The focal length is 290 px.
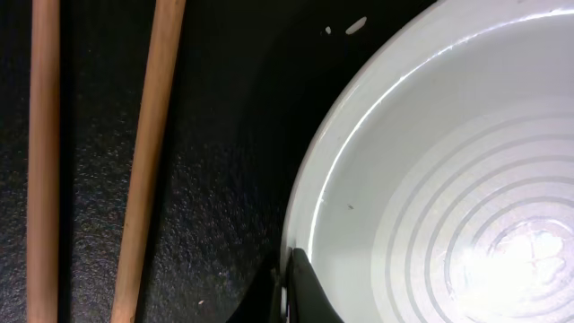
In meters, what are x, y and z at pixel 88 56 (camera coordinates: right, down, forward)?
(-0.057, -0.030, 0.082)

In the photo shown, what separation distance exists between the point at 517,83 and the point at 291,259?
93 mm

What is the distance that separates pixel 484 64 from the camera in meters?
0.093

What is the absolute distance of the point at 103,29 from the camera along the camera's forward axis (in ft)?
0.266

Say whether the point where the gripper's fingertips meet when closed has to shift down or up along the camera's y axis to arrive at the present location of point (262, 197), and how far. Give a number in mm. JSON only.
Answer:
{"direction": "up", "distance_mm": 22}

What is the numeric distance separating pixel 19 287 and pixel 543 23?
0.190 meters

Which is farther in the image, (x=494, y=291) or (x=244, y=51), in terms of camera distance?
(x=494, y=291)

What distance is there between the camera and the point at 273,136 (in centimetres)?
9.4

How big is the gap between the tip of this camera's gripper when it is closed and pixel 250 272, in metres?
0.016

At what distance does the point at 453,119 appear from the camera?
9.6 cm

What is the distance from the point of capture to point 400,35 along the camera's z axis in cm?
8.8

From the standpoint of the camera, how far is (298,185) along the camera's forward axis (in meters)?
0.096

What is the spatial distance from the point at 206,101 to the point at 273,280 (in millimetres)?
55

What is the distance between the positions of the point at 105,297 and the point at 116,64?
0.078 m

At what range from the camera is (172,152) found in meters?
0.091

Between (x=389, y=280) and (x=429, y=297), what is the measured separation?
1.7 cm

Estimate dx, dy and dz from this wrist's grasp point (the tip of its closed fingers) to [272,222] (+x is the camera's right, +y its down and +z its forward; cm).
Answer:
(-0.4, -1.3, 0.5)

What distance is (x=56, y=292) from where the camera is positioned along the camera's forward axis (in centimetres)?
9.7

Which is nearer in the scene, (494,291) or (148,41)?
(148,41)

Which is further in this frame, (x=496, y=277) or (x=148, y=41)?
(x=496, y=277)

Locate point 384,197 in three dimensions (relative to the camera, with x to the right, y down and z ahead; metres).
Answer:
(0.033, 0.012, 0.100)

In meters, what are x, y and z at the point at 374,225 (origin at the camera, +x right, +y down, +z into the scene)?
(0.030, 0.022, 0.101)

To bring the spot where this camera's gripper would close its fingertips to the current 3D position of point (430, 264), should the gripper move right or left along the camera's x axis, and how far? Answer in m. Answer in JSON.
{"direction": "right", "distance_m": 0.053}

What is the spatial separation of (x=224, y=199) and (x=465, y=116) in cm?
8.5

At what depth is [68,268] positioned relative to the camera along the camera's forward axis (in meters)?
0.096
